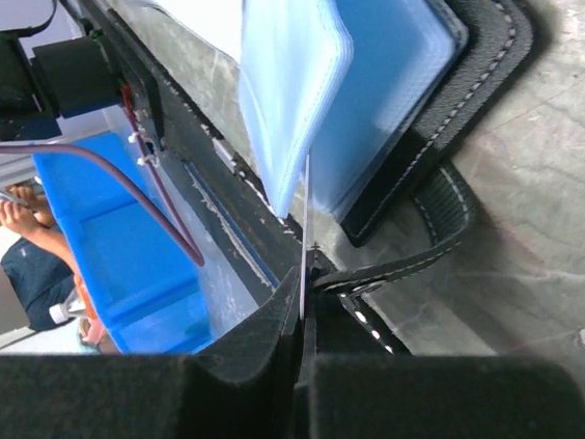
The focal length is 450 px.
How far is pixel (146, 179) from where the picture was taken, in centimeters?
Depth: 57.2 centimeters.
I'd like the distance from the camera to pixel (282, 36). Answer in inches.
Close to 4.5 inches.
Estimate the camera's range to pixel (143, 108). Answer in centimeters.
The depth is 38.4 centimeters.
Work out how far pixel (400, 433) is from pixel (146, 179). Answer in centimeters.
Looks like 57.7 centimeters.
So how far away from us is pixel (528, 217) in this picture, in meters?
About 0.096 meters.
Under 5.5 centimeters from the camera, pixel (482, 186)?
No
